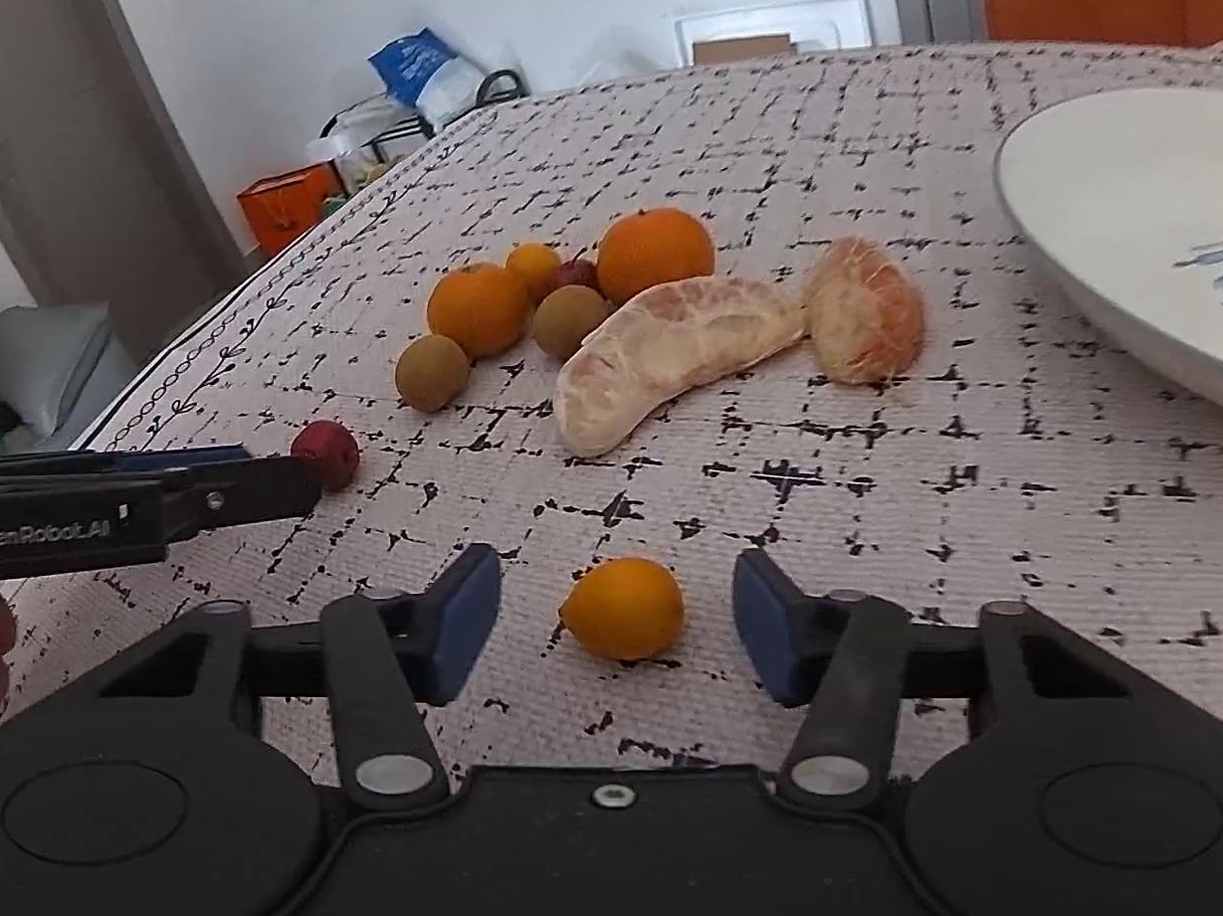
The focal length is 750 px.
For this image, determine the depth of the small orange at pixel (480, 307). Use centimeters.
Approx. 27.3 centimeters.
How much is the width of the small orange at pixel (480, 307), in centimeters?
Approx. 3.7 centimeters.
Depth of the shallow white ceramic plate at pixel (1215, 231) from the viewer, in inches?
Approx. 8.2 inches.
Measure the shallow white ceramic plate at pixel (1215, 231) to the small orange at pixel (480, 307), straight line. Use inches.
Approx. 11.3 inches.
